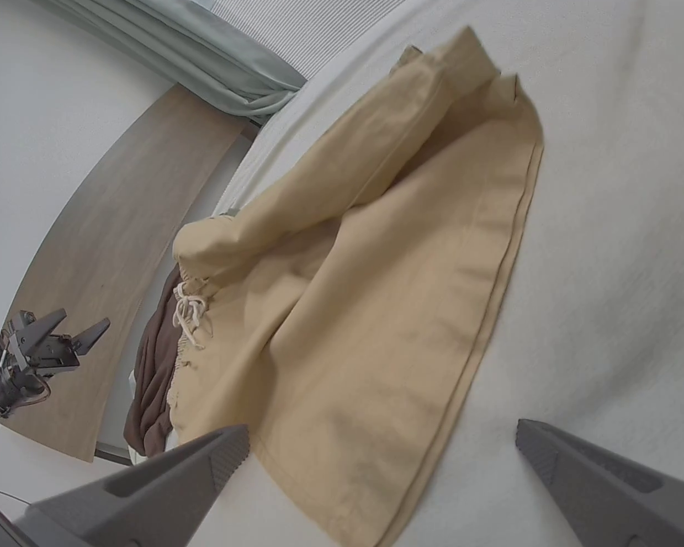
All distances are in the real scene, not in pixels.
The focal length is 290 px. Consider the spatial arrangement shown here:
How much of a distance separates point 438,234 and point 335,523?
137 mm

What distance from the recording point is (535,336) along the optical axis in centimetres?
7.6

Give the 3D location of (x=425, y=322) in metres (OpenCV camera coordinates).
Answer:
(0.034, 0.020, 0.113)

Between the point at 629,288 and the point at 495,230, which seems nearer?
the point at 629,288

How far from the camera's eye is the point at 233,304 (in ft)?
1.016

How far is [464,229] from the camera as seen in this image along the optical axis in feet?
0.387

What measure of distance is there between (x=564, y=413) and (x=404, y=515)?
0.065m

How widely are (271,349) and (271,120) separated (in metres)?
1.227

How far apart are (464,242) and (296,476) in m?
0.141

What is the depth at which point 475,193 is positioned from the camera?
119 millimetres

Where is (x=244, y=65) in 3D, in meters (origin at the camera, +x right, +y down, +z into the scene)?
(-0.429, -0.861, 1.030)

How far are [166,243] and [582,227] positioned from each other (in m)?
1.117

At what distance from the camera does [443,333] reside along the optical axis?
104 millimetres

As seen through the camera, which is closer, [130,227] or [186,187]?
[130,227]

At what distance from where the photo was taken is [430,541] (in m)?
0.068

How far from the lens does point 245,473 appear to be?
0.164 meters

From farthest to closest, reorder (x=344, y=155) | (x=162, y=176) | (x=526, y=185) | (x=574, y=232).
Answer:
(x=162, y=176) → (x=344, y=155) → (x=526, y=185) → (x=574, y=232)

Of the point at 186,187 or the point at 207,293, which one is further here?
the point at 186,187

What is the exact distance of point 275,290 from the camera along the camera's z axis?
0.208 m

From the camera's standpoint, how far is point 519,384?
0.074 meters

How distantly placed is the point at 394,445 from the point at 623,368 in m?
0.082

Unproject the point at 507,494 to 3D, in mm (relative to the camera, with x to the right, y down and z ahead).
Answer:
(46, 64, 60)

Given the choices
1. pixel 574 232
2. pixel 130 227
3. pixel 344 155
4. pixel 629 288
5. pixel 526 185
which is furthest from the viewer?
pixel 130 227
